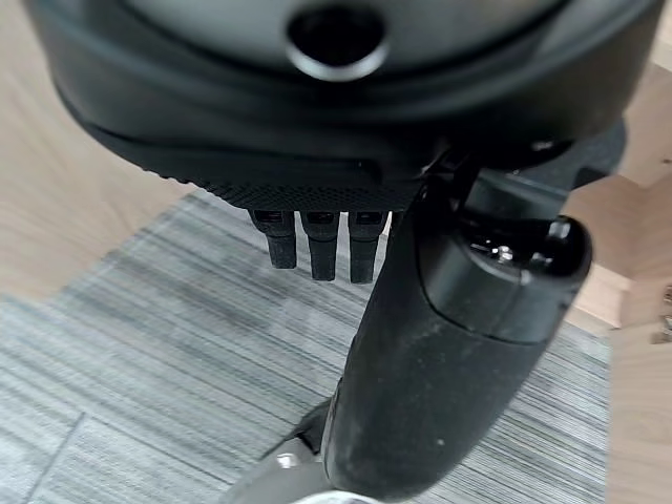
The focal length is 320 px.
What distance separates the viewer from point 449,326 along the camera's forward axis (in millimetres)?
60

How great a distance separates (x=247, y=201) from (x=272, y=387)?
1.668ft

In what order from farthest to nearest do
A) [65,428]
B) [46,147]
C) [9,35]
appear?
[65,428] → [46,147] → [9,35]

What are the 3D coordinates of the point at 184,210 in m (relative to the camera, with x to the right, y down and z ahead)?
(-0.311, -0.100, 0.596)

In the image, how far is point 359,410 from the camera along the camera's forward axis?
0.261 feet

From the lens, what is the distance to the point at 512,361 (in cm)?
6.0

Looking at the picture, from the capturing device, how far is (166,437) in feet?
1.622

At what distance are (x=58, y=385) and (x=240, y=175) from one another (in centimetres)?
64.6

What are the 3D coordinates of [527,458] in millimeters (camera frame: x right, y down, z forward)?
(302, 333, 550)

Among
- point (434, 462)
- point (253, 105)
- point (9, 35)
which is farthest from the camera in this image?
point (9, 35)

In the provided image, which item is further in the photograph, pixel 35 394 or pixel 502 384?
pixel 35 394

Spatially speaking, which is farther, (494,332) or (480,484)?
(480,484)

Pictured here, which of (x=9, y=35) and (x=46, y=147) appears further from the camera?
(x=46, y=147)

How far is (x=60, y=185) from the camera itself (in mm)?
388

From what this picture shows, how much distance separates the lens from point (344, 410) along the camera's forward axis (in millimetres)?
85

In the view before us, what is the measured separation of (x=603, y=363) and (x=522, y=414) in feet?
0.647

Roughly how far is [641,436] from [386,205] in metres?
0.645

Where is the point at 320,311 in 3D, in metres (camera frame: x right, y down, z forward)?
(-0.056, 0.085, 0.576)

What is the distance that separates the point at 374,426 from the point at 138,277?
1.986ft

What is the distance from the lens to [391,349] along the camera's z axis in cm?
6.9

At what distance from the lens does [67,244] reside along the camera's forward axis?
18.18 inches

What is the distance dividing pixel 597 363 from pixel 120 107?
0.783 metres

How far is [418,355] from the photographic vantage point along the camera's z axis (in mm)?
65
